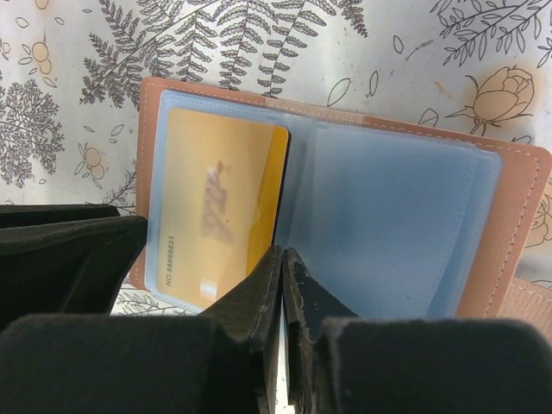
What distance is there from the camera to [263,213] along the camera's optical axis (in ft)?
0.473

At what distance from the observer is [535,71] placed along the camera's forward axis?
0.119 meters

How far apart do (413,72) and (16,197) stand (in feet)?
0.729

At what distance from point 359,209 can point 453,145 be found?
3.7cm

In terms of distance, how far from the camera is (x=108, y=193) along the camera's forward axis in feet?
0.631

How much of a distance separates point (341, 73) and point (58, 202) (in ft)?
0.545

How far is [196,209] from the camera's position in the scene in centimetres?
15.8

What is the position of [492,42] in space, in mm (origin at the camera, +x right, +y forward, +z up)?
(72, 121, 54)

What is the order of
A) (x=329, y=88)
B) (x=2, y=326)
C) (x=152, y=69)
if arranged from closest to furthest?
(x=2, y=326)
(x=329, y=88)
(x=152, y=69)

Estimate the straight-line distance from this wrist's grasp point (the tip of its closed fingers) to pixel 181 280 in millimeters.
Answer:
51

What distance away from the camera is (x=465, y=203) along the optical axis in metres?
0.118

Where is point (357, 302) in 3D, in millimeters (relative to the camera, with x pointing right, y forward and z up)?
(30, 137, -35)

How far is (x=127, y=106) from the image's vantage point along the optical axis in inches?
7.03

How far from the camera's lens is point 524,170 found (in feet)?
0.384

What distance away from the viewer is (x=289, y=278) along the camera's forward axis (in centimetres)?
10.9

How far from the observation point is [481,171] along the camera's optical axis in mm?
115

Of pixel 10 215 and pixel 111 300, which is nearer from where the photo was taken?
pixel 10 215

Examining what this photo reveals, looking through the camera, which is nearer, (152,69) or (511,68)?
(511,68)

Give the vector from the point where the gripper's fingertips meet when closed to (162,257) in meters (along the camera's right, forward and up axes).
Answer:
(-0.054, 0.023, -0.003)

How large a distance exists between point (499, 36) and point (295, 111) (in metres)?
0.073

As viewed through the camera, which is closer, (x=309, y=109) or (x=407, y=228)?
(x=407, y=228)

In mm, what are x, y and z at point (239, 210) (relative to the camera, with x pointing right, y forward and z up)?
(-14, 149, -2)

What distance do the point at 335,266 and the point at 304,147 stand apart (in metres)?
0.046

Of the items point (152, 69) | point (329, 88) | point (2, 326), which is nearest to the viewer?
point (2, 326)

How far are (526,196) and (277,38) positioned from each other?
10.6 cm

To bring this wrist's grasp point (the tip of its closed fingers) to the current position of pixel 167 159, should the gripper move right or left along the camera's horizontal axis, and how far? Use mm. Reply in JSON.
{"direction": "left", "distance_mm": 49}

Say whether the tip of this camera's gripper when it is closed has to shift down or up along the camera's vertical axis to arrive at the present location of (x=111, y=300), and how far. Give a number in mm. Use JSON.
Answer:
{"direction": "down", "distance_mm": 20}
